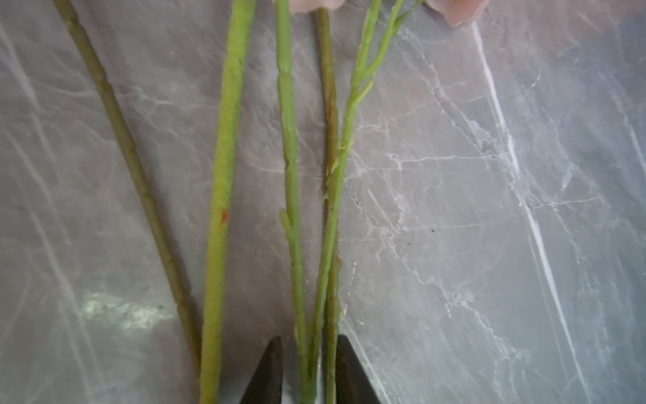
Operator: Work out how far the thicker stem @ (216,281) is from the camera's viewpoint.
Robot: 8 centimeters
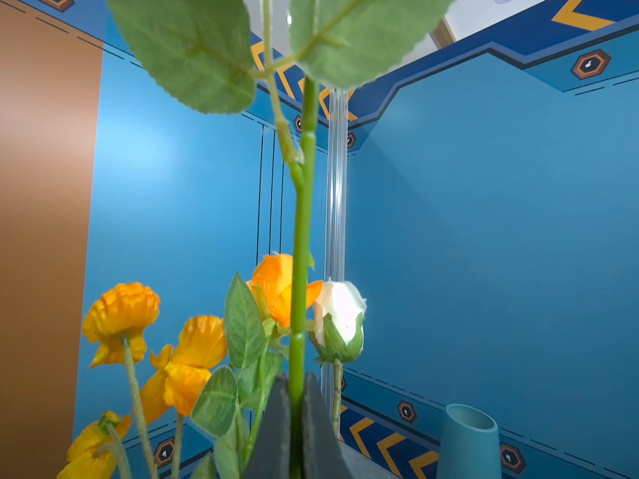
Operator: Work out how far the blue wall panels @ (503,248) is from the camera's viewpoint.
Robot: 58 centimeters
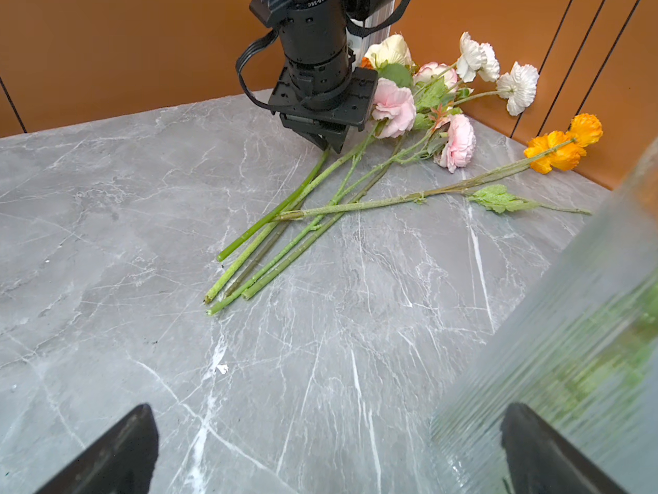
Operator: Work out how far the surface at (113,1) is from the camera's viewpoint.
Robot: 45 centimeters
